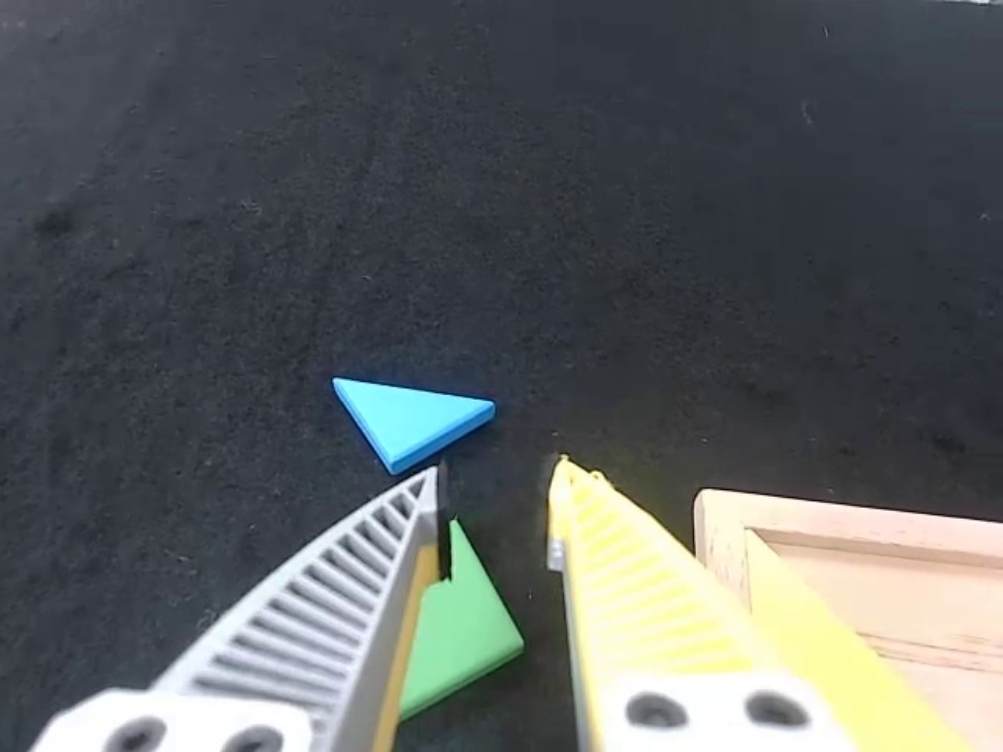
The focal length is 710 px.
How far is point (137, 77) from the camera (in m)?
0.26
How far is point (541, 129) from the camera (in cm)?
24.8
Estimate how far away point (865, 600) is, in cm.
15.1
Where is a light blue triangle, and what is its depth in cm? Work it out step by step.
Pixel: (411, 420)
Edges: (403, 472), (415, 388)
Size in pixels = √((415 − 403)² + (472 − 388)²) = 85 px
Real size ≈ 2.1 cm
Distance from the camera = focal length × real size ÷ size in pixels = 710 × 2.1 ÷ 85 = 17.5 cm
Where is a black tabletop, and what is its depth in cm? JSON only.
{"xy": [627, 188], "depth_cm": 23.1}
